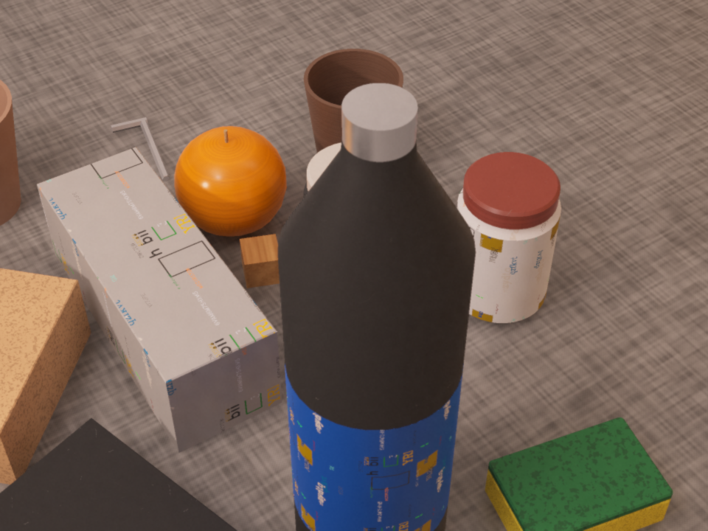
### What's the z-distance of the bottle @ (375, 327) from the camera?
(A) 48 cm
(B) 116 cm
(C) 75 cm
(A)

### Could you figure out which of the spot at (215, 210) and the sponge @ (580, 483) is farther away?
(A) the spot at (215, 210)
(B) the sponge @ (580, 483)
(A)

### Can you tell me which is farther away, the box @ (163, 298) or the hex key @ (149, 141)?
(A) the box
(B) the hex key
(B)

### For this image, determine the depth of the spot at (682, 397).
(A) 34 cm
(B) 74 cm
(B)

